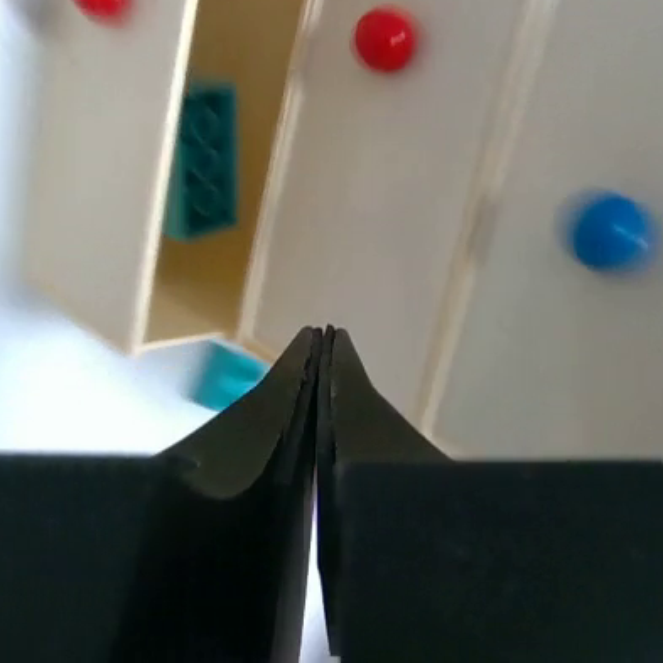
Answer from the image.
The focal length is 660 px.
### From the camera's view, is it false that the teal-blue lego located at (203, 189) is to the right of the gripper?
yes

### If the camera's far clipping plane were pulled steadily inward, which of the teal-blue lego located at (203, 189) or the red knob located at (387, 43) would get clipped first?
the teal-blue lego

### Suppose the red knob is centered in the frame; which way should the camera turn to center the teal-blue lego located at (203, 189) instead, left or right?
left

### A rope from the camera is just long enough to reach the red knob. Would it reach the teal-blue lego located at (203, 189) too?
no

